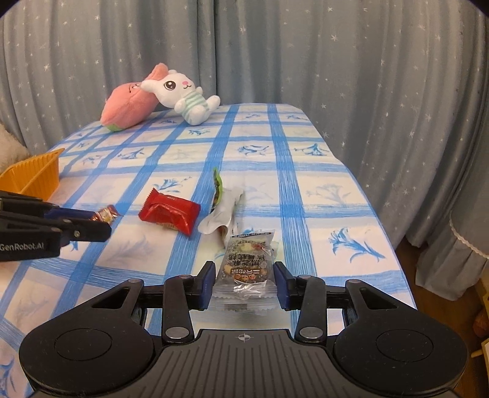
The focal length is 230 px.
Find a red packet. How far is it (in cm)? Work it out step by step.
Location: (167, 210)
Endpoints: (164, 226), (174, 196)
Size in pixels = √((174 − 164)² + (226 − 196)²) = 32 px
True size ≈ 3.5 cm
Distance = focal length × true size / size in pixels = 230 × 3.5 / 32 = 25.2 cm
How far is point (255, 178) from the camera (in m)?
0.329
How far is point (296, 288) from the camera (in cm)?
9.6
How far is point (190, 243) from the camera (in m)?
0.235
